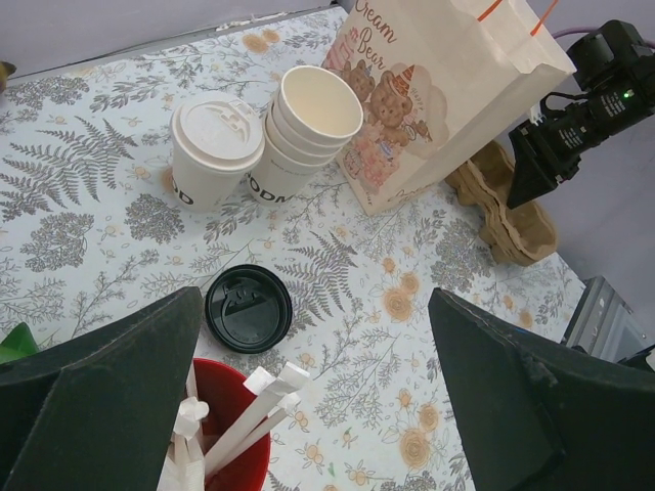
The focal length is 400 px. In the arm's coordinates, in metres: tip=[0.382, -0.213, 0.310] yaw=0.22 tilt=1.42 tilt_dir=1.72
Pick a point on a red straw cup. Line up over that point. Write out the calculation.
Red straw cup: pixel (221, 389)
Where the gripper would land: (223, 376)
Offset right in the picture ~ 0.007 m
Offset up in the picture ~ -0.003 m
Picture right, in the arm's axes = (cos(yaw), sin(yaw)) = (cos(0.22), sin(0.22)) = (0.976, 0.218)
Picture up, in the arm's axes = (-sin(yaw), cos(yaw)) = (-0.218, 0.976)
Move = offset right * picture right + offset up * picture up = 0.007 * (0.976, 0.218) + (-0.003) * (-0.218, 0.976) = (0.007, -0.001) m
Target = tip + move = (0.382, -0.213) + (0.007, -0.001) = (0.389, -0.214) m
Length of the move = sqrt(0.007**2 + (-0.001)**2) = 0.007 m
Lined up before the move (within 0.02 m)? 0.007 < 0.02, so yes
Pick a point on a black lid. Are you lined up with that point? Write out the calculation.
Black lid: pixel (249, 311)
Where the gripper would land: (223, 376)
Offset right in the picture ~ 0.043 m
Offset up in the picture ~ 0.094 m
Picture right, in the arm's axes = (cos(yaw), sin(yaw)) = (cos(0.22), sin(0.22)) = (0.976, 0.218)
Picture up, in the arm's axes = (-sin(yaw), cos(yaw)) = (-0.218, 0.976)
Move = offset right * picture right + offset up * picture up = 0.043 * (0.976, 0.218) + 0.094 * (-0.218, 0.976) = (0.021, 0.101) m
Target = tip + move = (0.382, -0.213) + (0.021, 0.101) = (0.403, -0.112) m
Length of the move = sqrt(0.021**2 + 0.101**2) = 0.103 m
Lined up (within 0.02 m)? 0.103 >= 0.02, so no
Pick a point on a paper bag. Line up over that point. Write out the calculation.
Paper bag: pixel (442, 74)
Where the gripper would land: (223, 376)
Offset right in the picture ~ 0.164 m
Offset up in the picture ~ 0.297 m
Picture right, in the arm's axes = (cos(yaw), sin(yaw)) = (cos(0.22), sin(0.22)) = (0.976, 0.218)
Picture up, in the arm's axes = (-sin(yaw), cos(yaw)) = (-0.218, 0.976)
Move = offset right * picture right + offset up * picture up = 0.164 * (0.976, 0.218) + 0.297 * (-0.218, 0.976) = (0.095, 0.326) m
Target = tip + move = (0.382, -0.213) + (0.095, 0.326) = (0.477, 0.113) m
Length of the move = sqrt(0.095**2 + 0.326**2) = 0.340 m
Lined up before the move (within 0.02 m)? 0.340 >= 0.02, so no
